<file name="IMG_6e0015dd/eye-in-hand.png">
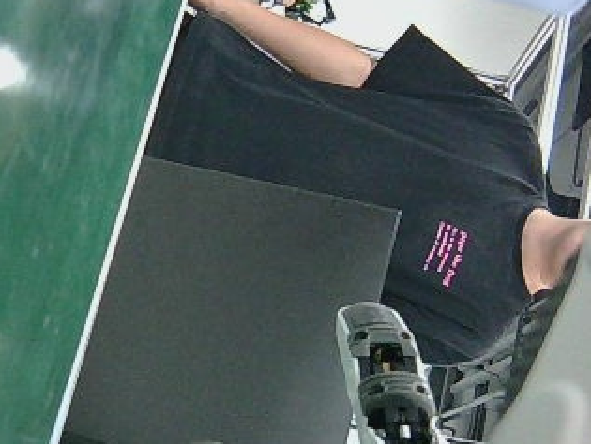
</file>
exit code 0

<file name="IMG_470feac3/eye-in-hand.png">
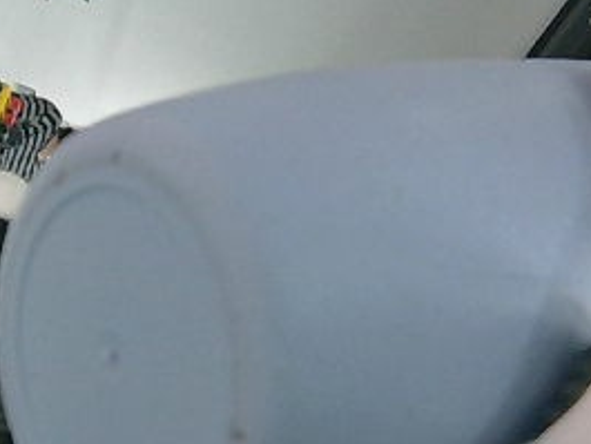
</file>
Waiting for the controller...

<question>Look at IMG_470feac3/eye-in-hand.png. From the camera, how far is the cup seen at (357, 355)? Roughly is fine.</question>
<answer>About 10 cm.</answer>
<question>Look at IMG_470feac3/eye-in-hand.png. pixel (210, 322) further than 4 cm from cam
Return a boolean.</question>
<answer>true</answer>
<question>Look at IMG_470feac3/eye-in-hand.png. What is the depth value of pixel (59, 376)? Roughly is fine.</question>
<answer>Estimated at 11 cm.</answer>
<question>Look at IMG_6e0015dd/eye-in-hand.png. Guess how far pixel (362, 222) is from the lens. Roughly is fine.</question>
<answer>Looks like 60 cm.</answer>
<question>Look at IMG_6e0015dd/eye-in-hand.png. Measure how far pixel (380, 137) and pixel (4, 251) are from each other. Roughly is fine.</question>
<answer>Roughly 129 cm.</answer>
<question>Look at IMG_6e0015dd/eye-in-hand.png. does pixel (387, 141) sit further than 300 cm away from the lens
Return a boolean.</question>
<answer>false</answer>
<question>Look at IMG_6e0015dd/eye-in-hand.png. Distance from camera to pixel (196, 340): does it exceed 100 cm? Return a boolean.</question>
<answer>false</answer>
